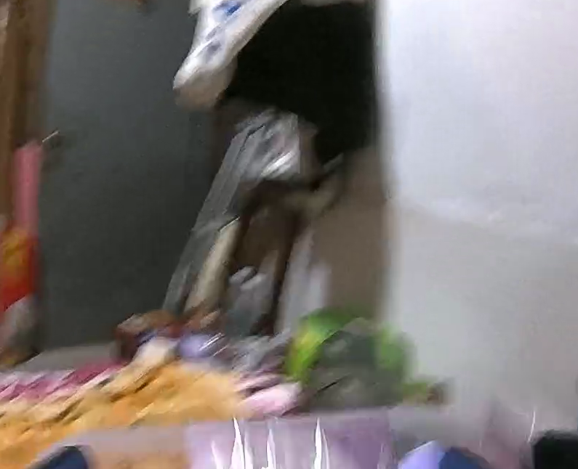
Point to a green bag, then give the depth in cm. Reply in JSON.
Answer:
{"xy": [336, 351], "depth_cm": 87.4}

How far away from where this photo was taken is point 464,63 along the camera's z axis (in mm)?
1070

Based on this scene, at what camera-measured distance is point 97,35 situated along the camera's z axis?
7.723 ft

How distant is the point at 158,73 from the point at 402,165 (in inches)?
66.60

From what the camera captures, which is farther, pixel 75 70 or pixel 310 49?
pixel 75 70

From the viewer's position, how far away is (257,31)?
3.770 feet

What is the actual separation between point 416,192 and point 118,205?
5.729 ft

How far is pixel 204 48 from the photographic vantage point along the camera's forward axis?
111.0cm

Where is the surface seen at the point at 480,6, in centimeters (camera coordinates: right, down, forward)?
(39.8, -49.1, 102.1)

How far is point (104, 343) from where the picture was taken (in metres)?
2.552

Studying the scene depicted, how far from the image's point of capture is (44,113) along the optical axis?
2311mm

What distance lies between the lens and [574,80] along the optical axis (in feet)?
2.709

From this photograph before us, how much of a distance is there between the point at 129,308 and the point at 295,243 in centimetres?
129.6

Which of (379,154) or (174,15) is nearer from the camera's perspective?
(379,154)

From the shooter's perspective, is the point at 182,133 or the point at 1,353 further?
the point at 182,133

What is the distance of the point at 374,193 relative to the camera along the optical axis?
1.345 metres

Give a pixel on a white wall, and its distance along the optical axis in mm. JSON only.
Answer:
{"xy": [518, 104], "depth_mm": 945}

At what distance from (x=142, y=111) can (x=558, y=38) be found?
6.800 feet

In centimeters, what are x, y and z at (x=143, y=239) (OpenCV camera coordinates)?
(-71.7, 1.3, 262.9)
